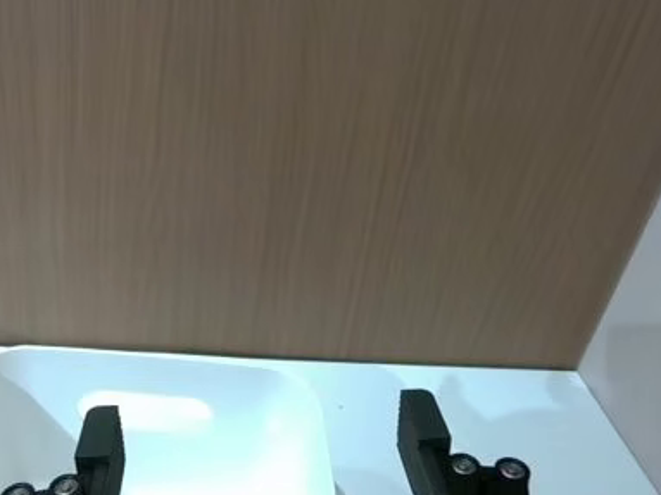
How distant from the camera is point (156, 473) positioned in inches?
16.70

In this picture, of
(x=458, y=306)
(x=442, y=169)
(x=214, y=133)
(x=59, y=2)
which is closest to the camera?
(x=59, y=2)

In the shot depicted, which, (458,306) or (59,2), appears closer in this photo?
(59,2)

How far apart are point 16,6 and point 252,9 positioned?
0.466 feet

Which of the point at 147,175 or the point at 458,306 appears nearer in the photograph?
the point at 147,175

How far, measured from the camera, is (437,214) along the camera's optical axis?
0.507 m

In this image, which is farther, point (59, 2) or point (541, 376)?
point (541, 376)

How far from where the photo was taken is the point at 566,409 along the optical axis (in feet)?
1.920

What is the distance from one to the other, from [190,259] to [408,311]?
179 millimetres

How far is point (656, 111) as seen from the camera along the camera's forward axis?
0.481 meters

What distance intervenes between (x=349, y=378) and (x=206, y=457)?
0.177 metres

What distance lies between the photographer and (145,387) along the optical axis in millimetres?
389

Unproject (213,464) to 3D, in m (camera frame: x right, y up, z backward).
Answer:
(-0.073, -0.134, -0.421)

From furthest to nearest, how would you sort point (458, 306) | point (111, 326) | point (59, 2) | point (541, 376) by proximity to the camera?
point (541, 376) → point (458, 306) → point (111, 326) → point (59, 2)

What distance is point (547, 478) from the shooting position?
524 millimetres

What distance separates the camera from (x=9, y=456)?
38.6cm

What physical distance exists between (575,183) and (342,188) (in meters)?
0.167

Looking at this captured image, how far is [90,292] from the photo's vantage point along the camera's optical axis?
50.6 cm

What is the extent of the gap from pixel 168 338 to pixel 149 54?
0.238m

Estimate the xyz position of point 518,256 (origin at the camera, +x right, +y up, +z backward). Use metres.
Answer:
(0.141, -0.006, -0.539)

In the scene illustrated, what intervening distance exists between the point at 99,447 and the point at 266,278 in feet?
1.239

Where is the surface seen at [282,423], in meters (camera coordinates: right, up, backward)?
(-0.029, -0.102, -0.401)

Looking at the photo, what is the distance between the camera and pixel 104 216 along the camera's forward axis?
0.469 m
